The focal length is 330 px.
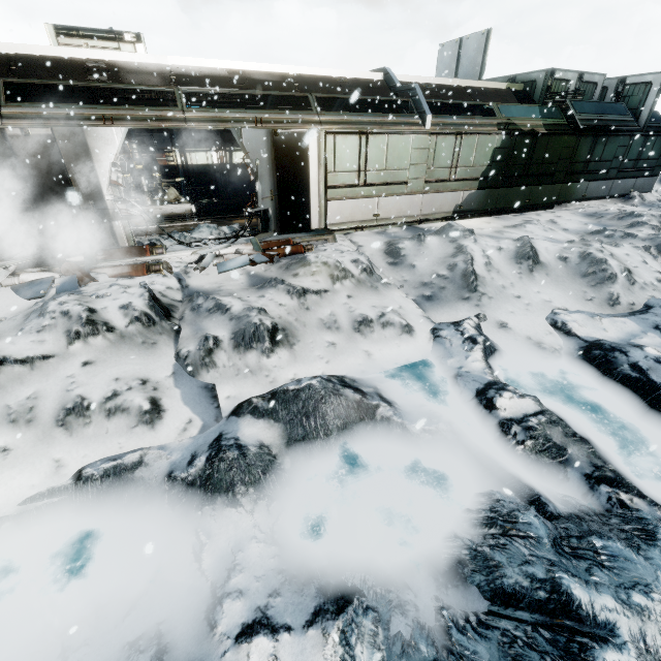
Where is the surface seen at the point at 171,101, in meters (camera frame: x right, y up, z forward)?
(-5.72, 8.25, 11.92)

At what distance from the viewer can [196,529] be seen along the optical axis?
3.74 metres

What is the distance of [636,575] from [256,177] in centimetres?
941

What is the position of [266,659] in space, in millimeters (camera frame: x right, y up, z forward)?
(-510, -2640, 2652)

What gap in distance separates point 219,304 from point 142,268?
254 cm

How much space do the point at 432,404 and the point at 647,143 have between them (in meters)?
18.5

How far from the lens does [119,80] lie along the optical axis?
8641mm

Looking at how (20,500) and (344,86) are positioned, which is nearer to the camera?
(20,500)

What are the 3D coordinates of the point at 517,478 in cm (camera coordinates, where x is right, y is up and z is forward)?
(240, -189, 422)

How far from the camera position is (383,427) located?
493cm

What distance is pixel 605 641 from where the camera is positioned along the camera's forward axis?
8.34 ft

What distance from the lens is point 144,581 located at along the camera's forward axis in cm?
339

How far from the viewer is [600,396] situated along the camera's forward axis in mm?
5750

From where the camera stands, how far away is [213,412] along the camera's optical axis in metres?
5.06

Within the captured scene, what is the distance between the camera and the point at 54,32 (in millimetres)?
10086

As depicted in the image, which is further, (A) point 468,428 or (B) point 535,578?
(A) point 468,428

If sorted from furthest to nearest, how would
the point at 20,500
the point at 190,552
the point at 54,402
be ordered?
1. the point at 54,402
2. the point at 20,500
3. the point at 190,552

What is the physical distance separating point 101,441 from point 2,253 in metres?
6.32

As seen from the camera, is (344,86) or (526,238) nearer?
(526,238)

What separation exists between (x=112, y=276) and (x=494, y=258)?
9.54 m

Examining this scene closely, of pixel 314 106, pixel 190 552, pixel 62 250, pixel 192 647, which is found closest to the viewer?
pixel 192 647

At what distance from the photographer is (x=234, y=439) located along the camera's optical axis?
439 centimetres

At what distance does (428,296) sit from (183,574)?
6985 mm
